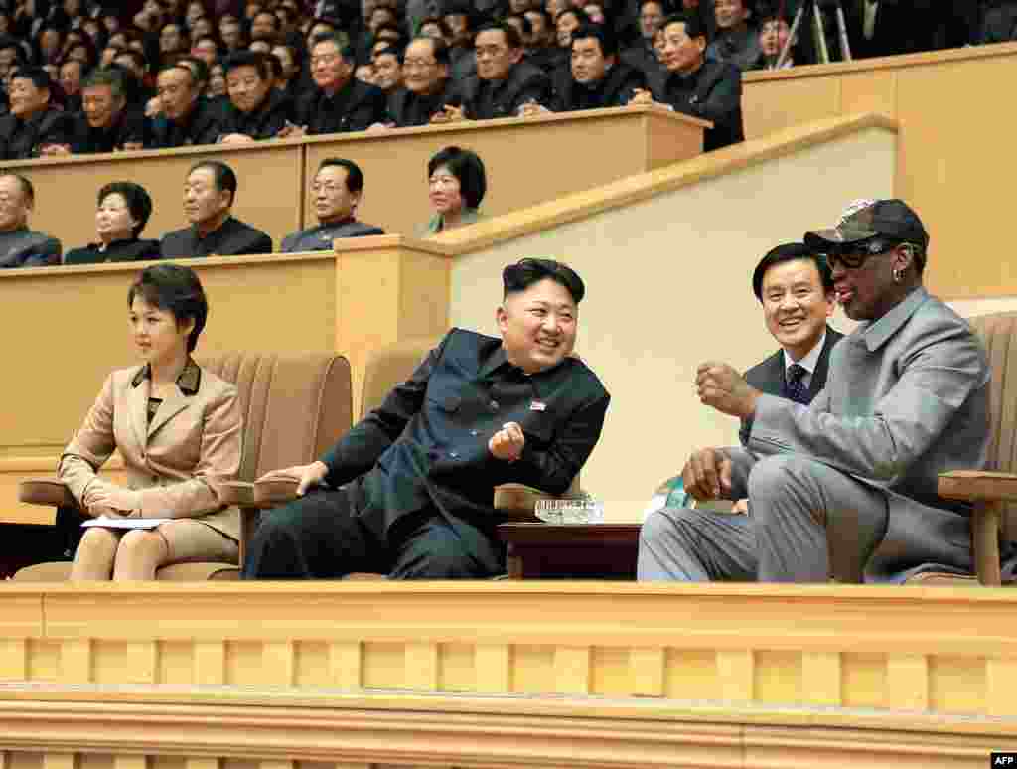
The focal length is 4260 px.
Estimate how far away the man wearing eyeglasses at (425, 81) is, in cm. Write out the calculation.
Opposite edges: (432, 37), (405, 127)
True size ≈ 36.3 cm
Apparent size = sqrt((432 - 405)^2 + (127 - 37)^2) = 94 px
Depth = focal length * true size / apparent size = 4260 * 36.3 / 94 = 1645.1 cm
